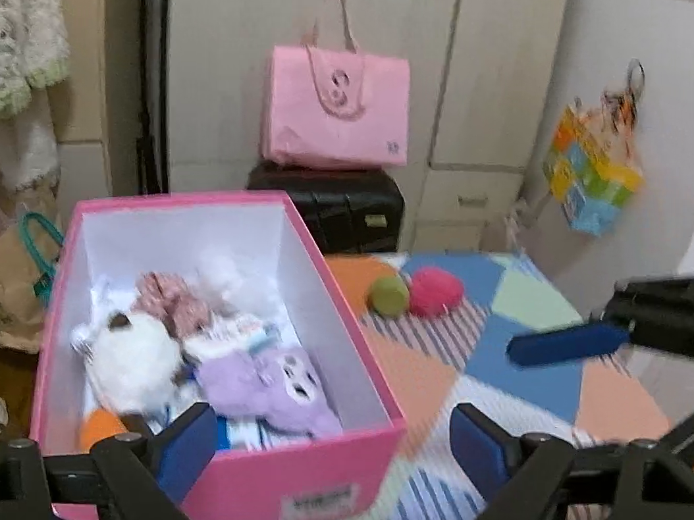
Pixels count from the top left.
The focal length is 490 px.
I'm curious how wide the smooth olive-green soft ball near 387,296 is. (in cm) 4.2 cm
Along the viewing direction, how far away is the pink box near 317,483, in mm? 267 mm
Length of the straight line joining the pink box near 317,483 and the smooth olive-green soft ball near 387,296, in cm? 26.2 cm
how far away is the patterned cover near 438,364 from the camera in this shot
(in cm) 46.4 cm
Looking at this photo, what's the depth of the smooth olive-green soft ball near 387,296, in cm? 49.7 cm
